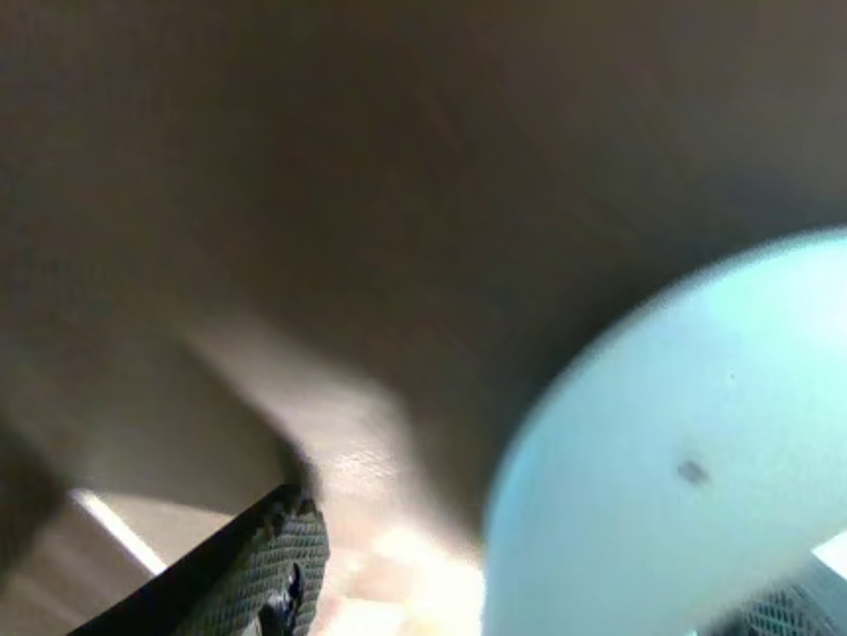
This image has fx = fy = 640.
Q: Estimate how much forward motion is left before the fingertips come level with the light blue bowl near (804, 410). Roughly is fine.
A: 13mm
Q: How far do I need to slide sideways to line up with the light blue bowl near (804, 410)? Roughly is fine.
A: Right 51mm
Q: In the wrist-mounted camera's picture, how far above or below the tool's aim does the light blue bowl near (804, 410) appear? Roughly is fine.
A: Up 10mm
